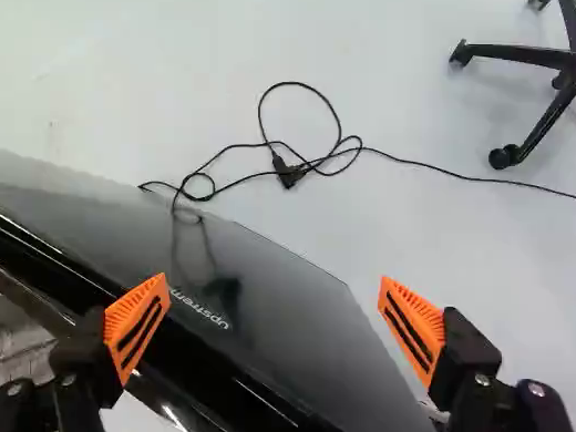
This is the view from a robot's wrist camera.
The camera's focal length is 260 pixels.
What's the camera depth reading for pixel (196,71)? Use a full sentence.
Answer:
From the viewpoint of this photo, pixel (196,71) is 104.5 cm away.
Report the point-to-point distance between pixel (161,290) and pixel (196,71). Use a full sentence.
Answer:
The actual distance between pixel (161,290) and pixel (196,71) is close to 111.3 cm.
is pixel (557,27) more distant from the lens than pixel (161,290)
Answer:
yes
